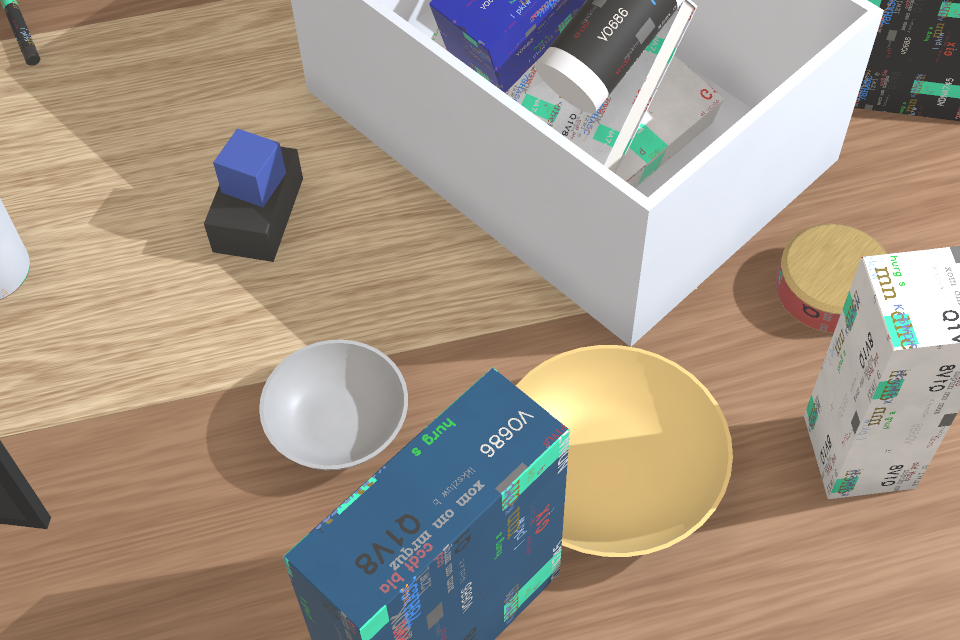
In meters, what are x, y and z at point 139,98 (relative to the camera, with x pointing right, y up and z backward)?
(-0.299, 0.194, -1.203)

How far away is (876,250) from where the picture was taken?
3.464ft

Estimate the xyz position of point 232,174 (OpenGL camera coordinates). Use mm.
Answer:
(-192, 113, -1063)

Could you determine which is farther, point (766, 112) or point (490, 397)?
point (766, 112)

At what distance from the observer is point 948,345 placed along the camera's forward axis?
0.814 meters

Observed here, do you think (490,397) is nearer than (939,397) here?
Yes

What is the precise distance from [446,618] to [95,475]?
0.327 m

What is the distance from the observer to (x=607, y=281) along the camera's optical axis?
39.93 inches

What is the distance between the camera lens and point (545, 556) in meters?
0.899

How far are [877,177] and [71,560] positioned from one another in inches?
27.71

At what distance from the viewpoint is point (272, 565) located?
0.961m

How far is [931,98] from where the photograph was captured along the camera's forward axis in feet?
3.787

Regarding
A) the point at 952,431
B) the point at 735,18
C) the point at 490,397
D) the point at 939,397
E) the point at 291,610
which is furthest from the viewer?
the point at 735,18

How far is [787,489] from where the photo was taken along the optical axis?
0.985 metres

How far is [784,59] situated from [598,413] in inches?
13.16

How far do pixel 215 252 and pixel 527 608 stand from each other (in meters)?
0.391

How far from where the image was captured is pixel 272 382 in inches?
39.74
